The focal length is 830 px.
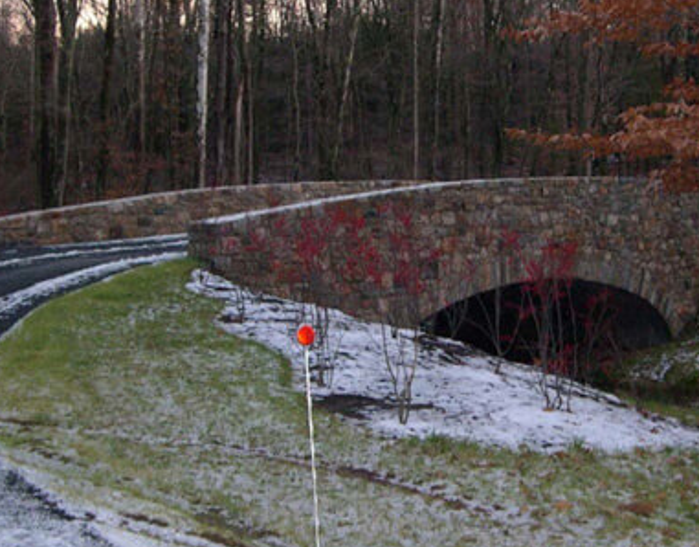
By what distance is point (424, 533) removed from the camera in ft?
14.1

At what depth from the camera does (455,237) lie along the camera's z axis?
12.5 m

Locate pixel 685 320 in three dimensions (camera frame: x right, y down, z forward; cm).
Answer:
(703, 98, 1702)

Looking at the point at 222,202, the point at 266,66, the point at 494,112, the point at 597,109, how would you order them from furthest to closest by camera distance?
1. the point at 266,66
2. the point at 494,112
3. the point at 597,109
4. the point at 222,202

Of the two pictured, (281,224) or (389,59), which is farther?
(389,59)

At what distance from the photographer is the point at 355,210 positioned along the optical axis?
11.0m

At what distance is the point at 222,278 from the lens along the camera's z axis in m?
10.3

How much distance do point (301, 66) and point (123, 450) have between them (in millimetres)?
33590

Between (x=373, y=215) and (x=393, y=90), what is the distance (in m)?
18.9

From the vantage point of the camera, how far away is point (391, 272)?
459 inches

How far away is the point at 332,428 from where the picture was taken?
237 inches

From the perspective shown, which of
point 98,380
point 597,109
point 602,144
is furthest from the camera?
point 597,109

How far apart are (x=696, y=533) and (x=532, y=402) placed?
2.56m

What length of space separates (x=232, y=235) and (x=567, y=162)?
70.0 feet

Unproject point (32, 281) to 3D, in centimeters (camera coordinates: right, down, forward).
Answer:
(-374, 9, 1004)

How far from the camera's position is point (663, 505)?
5.04 m

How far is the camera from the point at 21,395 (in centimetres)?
602

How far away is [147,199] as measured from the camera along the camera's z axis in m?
15.7

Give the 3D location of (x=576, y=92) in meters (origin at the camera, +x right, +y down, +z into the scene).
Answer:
(6.96, -5.53, 24.90)

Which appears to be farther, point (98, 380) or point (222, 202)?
point (222, 202)

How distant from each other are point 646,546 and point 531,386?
3.54 meters

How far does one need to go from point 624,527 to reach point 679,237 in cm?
1328

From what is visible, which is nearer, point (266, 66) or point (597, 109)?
point (597, 109)
